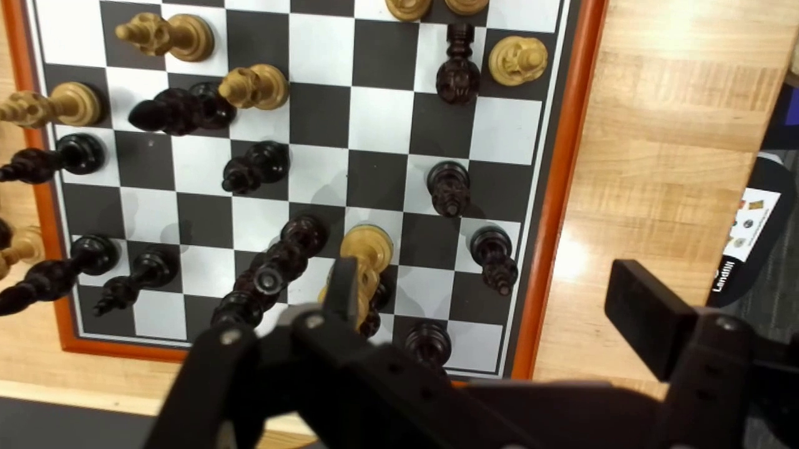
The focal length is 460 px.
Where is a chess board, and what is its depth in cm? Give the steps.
Pixel: (367, 126)
Endpoints: (36, 189), (567, 189)
Size in pixels = 567 − 36 = 531 px
Real size ≈ 36.8 cm
Distance = focal length × real size ÷ size in pixels = 460 × 36.8 ÷ 531 = 31.9 cm
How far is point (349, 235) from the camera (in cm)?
30.8
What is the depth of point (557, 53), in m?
0.271
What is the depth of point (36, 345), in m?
0.386
